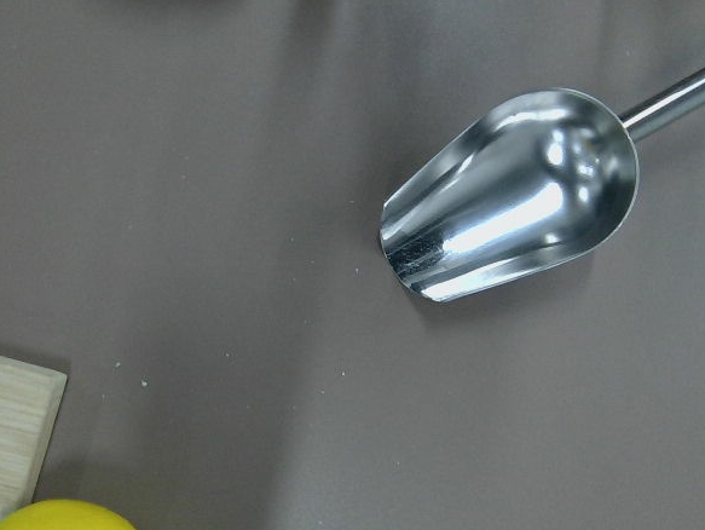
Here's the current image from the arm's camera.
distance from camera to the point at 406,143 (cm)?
35.2 cm.

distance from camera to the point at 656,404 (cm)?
33.7 cm.

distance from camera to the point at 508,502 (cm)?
33.1 cm.

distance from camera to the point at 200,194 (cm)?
34.7 cm.

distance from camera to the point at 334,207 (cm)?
34.7 cm.

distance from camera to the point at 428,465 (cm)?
33.3 cm.

